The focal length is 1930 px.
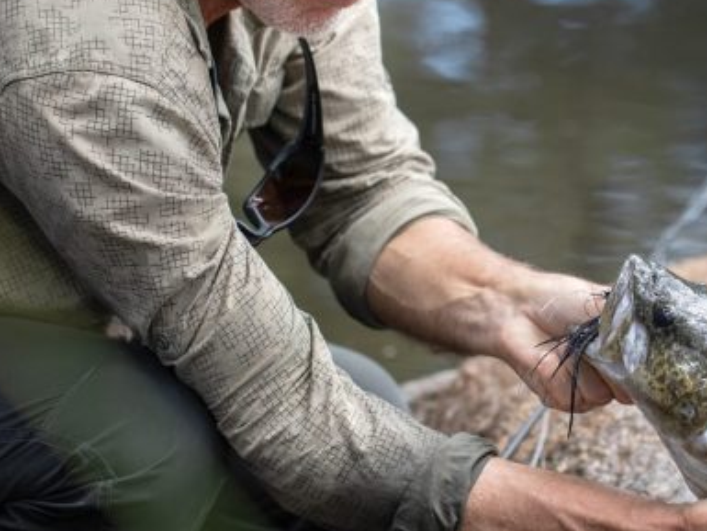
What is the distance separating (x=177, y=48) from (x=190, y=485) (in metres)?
0.80

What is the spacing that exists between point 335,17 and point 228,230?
49 cm

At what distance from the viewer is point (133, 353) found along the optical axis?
3399mm

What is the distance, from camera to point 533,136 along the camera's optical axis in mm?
7319

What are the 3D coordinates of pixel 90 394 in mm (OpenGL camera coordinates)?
(-452, -222, -3376)

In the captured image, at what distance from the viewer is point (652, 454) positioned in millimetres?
4048

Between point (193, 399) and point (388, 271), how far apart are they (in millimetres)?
706

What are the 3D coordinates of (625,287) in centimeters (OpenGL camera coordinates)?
(44, -4, -312)

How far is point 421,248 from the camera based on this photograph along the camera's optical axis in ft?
13.0

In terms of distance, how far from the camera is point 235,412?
10.5 feet

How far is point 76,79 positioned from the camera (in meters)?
2.97

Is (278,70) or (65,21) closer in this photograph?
(65,21)

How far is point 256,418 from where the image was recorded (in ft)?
10.5

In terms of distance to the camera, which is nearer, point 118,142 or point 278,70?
point 118,142

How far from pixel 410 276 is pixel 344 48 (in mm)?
483

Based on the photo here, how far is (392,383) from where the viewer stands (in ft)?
14.3

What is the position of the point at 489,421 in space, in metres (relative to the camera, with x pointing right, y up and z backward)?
(0.31, -0.35, -4.35)

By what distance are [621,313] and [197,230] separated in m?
0.70

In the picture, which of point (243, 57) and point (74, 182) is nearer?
point (74, 182)

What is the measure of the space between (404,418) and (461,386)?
121cm

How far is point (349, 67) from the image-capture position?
3.98 metres
